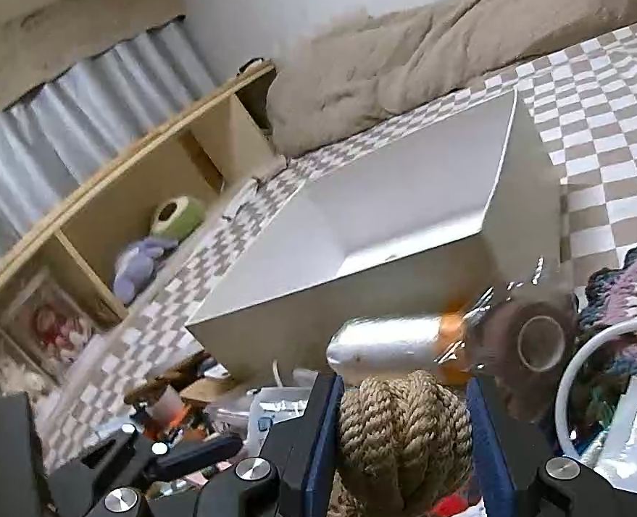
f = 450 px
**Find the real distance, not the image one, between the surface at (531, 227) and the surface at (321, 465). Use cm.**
Looks like 24.7 cm.

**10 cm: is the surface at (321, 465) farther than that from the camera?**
No.

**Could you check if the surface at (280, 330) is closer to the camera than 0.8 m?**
Yes.

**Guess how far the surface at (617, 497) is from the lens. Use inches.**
It's 2.2 in away.

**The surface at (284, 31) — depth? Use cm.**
Estimated at 141.0 cm.

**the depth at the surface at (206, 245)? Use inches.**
The surface at (206, 245) sits about 41.3 in away.

